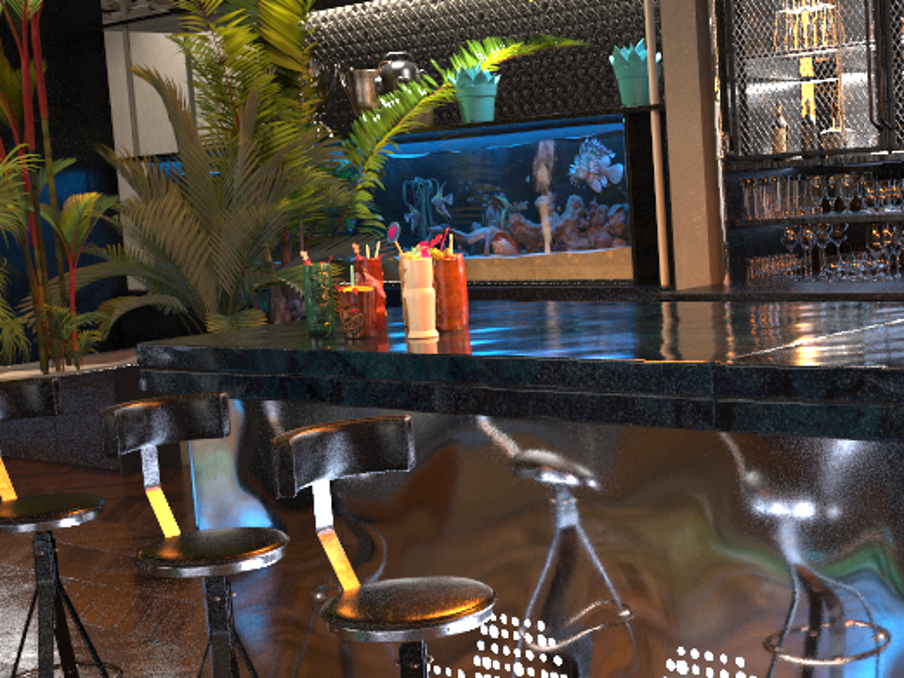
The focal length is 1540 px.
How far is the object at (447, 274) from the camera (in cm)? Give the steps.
Edges: (447, 228), (454, 332)
True size ≈ 28.1 cm
Size in pixels = √((454 − 447)² + (332 − 228)²) = 104 px
Distance from the camera = focal length × true size ÷ size in pixels = 1540 × 28.1 ÷ 104 = 416.1 cm
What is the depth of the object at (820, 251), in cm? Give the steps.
Edges: (824, 222), (820, 274)
True size ≈ 22.0 cm
Size in pixels = √((824 − 820)² + (274 − 222)²) = 52 px
Distance from the camera = focal length × true size ÷ size in pixels = 1540 × 22.0 ÷ 52 = 651.5 cm
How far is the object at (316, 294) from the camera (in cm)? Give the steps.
Edges: (307, 251), (315, 338)
True size ≈ 24.2 cm
Size in pixels = √((315 − 307)² + (338 − 251)²) = 87 px
Distance from the camera = focal length × true size ÷ size in pixels = 1540 × 24.2 ÷ 87 = 428.4 cm
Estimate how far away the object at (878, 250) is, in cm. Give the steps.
Edges: (880, 222), (877, 278)
True size ≈ 22.9 cm
Size in pixels = √((880 − 877)² + (278 − 222)²) = 56 px
Distance from the camera = focal length × true size ÷ size in pixels = 1540 × 22.9 ÷ 56 = 629.8 cm
